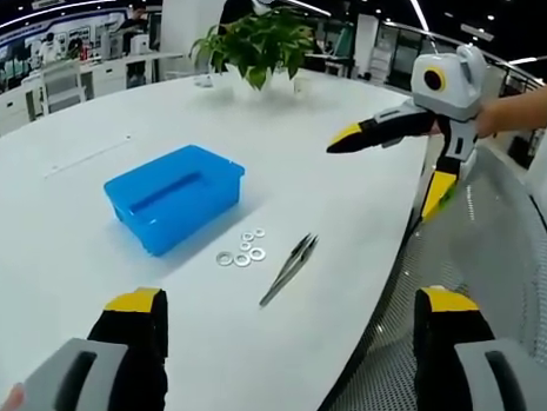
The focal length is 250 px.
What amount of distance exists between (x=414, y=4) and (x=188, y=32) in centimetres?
421.6

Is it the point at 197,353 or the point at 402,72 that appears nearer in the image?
the point at 197,353

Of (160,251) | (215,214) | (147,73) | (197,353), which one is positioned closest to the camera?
(197,353)

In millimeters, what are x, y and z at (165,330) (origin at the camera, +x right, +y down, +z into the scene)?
(-47, 55, 90)

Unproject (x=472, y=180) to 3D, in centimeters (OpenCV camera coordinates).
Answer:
(28.9, -2.9, 27.4)

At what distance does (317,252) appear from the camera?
0.296 metres

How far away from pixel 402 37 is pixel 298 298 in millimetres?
5951

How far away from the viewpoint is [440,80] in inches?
7.17

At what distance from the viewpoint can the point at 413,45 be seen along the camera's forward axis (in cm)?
391.5

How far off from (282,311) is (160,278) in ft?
0.438

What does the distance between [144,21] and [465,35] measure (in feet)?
20.404

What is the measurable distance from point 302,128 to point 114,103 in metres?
0.712

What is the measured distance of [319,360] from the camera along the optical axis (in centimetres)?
18.8

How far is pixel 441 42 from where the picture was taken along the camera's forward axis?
3547 mm

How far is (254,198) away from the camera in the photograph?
0.372m

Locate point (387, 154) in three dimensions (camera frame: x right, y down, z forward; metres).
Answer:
(0.282, -0.122, 0.557)

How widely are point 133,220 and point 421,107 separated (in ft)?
1.127

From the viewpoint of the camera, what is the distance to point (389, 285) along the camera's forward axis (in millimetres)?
268

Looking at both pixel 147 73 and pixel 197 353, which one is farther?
pixel 147 73

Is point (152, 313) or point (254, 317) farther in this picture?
point (254, 317)

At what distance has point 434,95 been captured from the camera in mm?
200

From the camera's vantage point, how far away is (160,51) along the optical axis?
2.750 metres

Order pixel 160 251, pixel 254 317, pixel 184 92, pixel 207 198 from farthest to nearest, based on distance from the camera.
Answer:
pixel 184 92 > pixel 207 198 > pixel 160 251 > pixel 254 317
